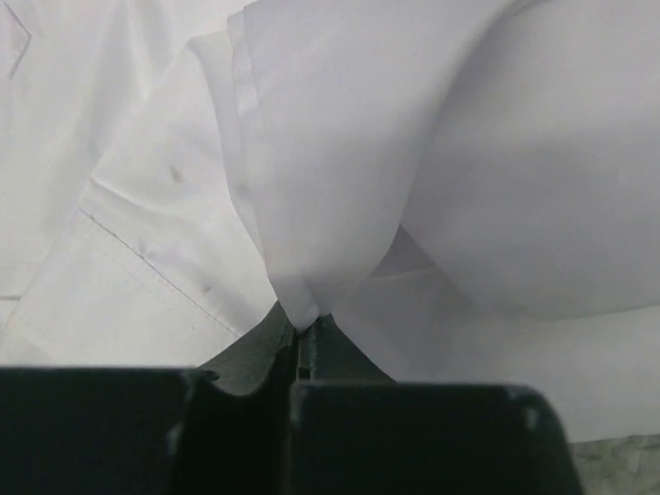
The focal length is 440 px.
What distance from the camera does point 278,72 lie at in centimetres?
15.4

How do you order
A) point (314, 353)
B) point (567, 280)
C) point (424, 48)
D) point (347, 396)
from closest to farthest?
1. point (347, 396)
2. point (314, 353)
3. point (424, 48)
4. point (567, 280)

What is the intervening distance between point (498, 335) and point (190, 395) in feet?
0.533

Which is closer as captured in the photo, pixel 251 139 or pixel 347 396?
pixel 347 396

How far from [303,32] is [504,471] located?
0.501ft

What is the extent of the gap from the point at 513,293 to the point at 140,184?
0.150 m

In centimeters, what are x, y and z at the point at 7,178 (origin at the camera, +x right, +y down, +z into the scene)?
(-12.2, -2.6, 16.0)

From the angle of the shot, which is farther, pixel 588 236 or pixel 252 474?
pixel 588 236

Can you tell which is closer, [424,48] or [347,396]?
[347,396]

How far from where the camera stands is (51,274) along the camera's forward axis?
0.543 ft

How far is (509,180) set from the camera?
0.157m

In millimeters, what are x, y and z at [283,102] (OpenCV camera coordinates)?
(-17, -51, 154)

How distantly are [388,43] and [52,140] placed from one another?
0.128 metres

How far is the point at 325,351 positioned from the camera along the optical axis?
0.091 meters

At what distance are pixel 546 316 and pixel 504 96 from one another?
0.286ft

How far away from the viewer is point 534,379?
0.583ft

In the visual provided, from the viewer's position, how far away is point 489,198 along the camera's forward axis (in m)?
0.159

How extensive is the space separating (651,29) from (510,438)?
177 millimetres

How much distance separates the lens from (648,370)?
0.176 m

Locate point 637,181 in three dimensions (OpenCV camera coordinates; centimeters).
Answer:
(11.0, -2.4, 15.5)

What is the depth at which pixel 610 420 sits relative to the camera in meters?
0.183

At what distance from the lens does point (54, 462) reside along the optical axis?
3.0cm

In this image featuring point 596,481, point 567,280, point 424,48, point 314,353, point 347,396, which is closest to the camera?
point 347,396
